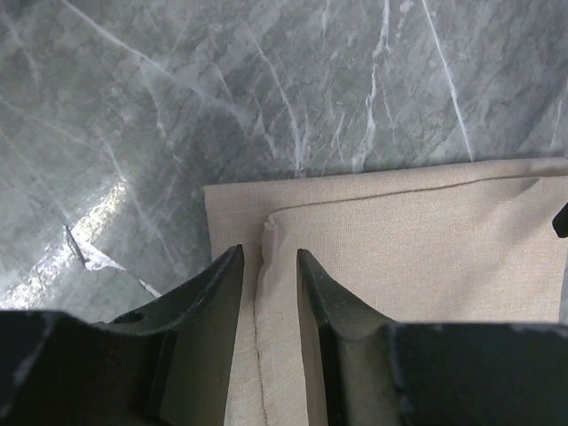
<question>the point at (280,302) further from lens than the point at (119,205)
(yes/no)</question>
<answer>yes</answer>
<question>Tell me if the point at (428,265) is nearer to the camera than 20 inches. (yes/no)</question>
<answer>yes</answer>
<question>I want the one farther from the camera, the point at (483,147) or the point at (161,157).</question>
<answer>the point at (483,147)</answer>
<question>I need the actual distance from the point at (483,147) to the point at (224,397), not the on-screen one. In inches, please.</question>
<answer>8.1 inches</answer>
<question>Find the depth of the point at (224,397). In inches, please.</question>
<answer>4.3 inches</answer>
